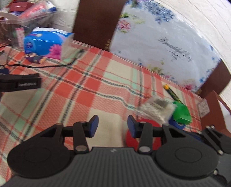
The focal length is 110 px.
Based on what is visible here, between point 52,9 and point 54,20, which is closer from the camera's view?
point 52,9

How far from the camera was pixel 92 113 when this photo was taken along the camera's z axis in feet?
0.639

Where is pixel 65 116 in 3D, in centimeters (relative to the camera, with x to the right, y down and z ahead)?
(-8.2, 4.2, 17.2)

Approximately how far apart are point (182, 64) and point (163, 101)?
244mm

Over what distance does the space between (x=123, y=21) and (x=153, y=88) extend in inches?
9.46

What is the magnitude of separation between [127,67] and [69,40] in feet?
0.651

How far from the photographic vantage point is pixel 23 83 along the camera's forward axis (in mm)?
118

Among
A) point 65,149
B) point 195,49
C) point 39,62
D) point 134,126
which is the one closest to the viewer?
point 65,149

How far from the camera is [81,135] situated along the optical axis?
7.6 cm

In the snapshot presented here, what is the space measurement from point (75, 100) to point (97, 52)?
0.210 m

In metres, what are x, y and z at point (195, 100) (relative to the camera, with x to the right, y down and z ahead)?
(0.375, 0.037, 0.377)

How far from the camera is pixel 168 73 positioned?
403mm

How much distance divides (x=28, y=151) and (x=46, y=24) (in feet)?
1.453

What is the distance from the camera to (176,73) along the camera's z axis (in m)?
0.390

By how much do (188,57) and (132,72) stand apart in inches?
9.78

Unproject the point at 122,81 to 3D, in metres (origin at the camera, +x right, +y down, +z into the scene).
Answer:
(0.027, -0.027, 0.281)

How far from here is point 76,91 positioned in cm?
21.3

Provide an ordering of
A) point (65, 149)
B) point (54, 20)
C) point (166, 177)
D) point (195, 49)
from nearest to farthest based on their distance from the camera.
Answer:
point (166, 177) < point (65, 149) < point (195, 49) < point (54, 20)

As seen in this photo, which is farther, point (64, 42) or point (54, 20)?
point (54, 20)

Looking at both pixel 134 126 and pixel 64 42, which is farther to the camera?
pixel 64 42

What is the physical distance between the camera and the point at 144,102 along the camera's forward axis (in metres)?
0.260

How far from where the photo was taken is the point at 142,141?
67mm

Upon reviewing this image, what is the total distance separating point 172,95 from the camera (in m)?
0.316
